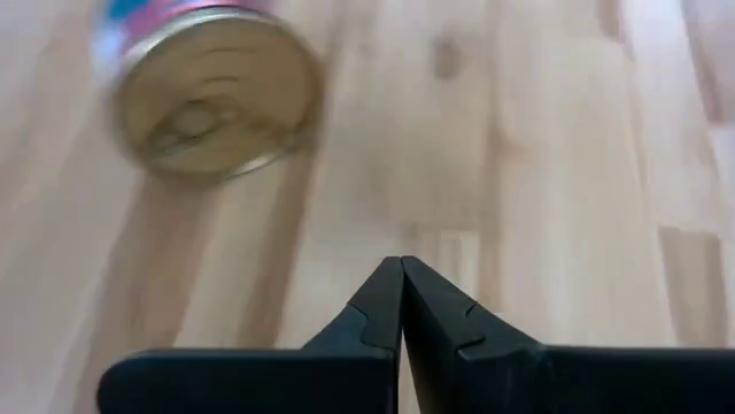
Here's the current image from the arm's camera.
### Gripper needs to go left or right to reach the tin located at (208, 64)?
Left

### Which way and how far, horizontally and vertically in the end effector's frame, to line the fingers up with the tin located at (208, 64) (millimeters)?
Left: 74 millimeters; up: 59 millimeters

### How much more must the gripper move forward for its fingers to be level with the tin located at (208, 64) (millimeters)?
59 millimeters

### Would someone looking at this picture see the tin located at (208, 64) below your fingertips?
No

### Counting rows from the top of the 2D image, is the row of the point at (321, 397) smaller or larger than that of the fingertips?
Larger

